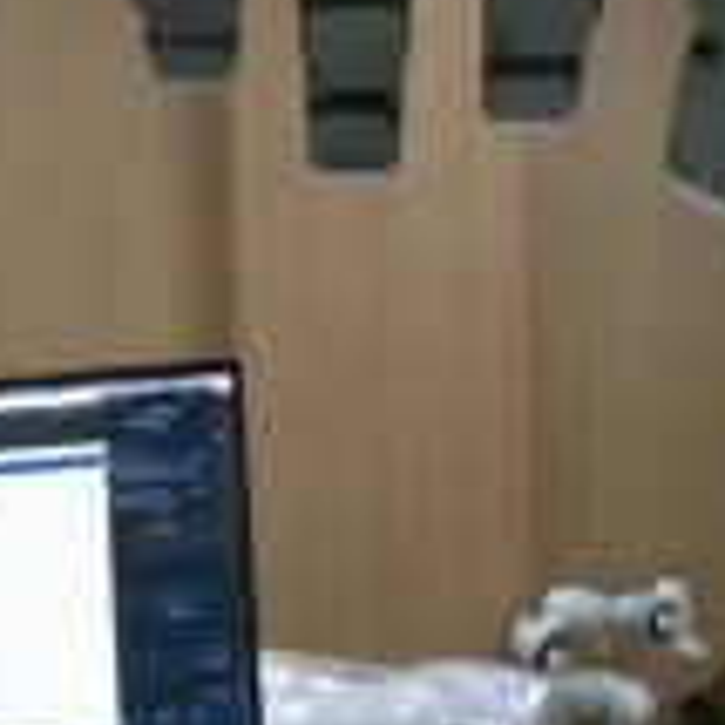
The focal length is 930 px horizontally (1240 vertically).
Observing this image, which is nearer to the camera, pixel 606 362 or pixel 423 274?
pixel 423 274

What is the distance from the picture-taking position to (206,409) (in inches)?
36.00

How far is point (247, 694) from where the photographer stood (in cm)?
88.3

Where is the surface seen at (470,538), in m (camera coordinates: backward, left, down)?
(-2.714, -0.311, 0.387)

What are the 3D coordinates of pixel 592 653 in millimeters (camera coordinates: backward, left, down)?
(-2834, -693, 665)

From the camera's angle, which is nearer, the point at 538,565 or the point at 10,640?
the point at 10,640

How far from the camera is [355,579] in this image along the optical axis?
8.485 feet

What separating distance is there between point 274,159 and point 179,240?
33.6 cm

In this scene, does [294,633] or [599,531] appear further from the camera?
[599,531]

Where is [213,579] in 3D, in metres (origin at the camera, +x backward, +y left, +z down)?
(-0.892, 0.146, 0.159)

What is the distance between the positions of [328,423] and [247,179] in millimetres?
549

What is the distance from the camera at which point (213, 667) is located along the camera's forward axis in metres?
0.879

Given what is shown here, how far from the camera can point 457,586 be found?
2692 millimetres

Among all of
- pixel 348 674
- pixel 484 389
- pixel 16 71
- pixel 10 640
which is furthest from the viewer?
pixel 484 389

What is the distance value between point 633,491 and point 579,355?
0.392 metres

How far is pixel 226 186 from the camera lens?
2.704 meters

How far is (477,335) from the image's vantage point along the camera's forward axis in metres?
2.754

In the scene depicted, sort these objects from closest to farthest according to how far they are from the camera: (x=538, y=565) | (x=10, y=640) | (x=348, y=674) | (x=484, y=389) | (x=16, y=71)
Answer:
1. (x=10, y=640)
2. (x=348, y=674)
3. (x=16, y=71)
4. (x=484, y=389)
5. (x=538, y=565)

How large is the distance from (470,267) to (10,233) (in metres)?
1.303

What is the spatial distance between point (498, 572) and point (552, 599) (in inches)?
6.66

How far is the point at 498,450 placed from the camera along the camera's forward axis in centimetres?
275.9

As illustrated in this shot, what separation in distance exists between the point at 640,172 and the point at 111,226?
1.777 metres

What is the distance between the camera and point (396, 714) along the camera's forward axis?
1.007 meters
